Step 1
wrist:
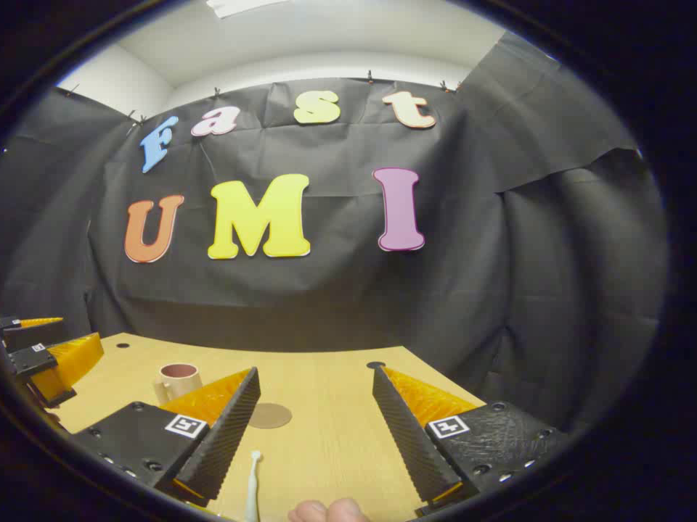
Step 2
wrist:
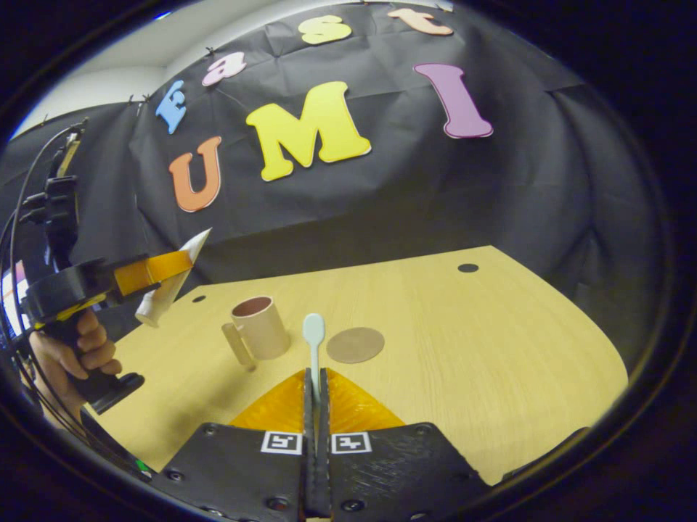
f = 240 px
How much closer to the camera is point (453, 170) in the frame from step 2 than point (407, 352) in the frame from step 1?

11.7 cm.

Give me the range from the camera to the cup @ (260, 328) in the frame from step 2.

29.6 cm.

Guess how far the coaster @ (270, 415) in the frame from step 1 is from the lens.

30.7 cm.

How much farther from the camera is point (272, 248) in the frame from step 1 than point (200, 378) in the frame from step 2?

41.3 cm.

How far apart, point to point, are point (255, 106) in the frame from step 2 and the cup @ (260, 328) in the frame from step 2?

79.0 cm.

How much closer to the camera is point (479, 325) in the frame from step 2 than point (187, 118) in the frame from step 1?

43.2 cm.

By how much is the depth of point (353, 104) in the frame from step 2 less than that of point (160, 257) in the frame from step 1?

11.8 cm.

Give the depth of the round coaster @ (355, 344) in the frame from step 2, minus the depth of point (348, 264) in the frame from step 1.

-35.2 cm.

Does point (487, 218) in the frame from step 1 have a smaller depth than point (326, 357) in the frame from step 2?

No.

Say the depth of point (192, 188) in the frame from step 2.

71.9 cm.

